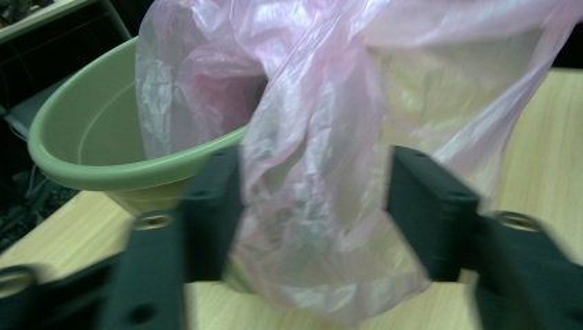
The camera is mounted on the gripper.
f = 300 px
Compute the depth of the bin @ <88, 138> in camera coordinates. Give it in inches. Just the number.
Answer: 9
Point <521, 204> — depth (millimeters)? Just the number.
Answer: 289
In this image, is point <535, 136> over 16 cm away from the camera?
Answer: Yes
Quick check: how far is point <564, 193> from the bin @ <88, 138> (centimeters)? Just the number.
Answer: 43
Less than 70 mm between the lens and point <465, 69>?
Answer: No
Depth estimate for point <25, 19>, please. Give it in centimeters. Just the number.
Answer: 111
